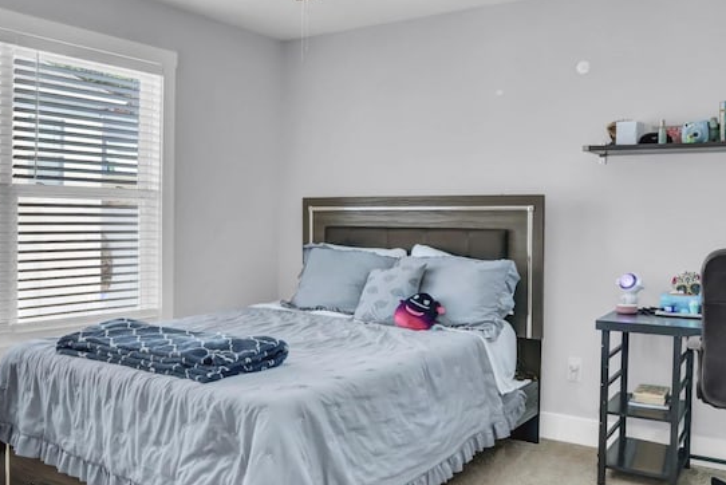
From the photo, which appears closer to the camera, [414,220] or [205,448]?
[205,448]

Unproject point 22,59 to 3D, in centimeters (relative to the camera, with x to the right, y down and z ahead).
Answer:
(-175, -94, 336)

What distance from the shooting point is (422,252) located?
13.1 feet

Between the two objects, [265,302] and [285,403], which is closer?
[285,403]

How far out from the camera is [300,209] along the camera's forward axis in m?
4.92

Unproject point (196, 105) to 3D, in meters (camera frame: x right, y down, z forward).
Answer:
(-1.08, -0.89, 4.30)

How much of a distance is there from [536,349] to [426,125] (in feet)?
5.12

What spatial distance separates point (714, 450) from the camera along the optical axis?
136 inches

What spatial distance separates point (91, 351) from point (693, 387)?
9.77 feet

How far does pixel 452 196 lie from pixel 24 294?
247cm

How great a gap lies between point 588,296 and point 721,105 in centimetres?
119

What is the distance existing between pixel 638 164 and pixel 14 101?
3.28m

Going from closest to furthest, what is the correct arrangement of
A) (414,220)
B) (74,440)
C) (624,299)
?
(74,440), (624,299), (414,220)

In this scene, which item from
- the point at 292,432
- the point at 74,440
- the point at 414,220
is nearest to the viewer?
the point at 292,432

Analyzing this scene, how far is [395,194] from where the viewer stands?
14.6 ft

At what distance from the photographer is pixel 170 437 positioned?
2.23 m

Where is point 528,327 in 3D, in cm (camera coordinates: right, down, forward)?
(94, 48, 383)

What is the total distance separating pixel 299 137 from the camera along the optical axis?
16.1 feet

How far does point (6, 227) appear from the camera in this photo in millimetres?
3294

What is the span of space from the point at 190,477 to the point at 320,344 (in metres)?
1.00

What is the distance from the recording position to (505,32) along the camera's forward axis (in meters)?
4.03

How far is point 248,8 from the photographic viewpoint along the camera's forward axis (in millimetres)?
4152

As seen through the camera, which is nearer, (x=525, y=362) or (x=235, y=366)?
(x=235, y=366)
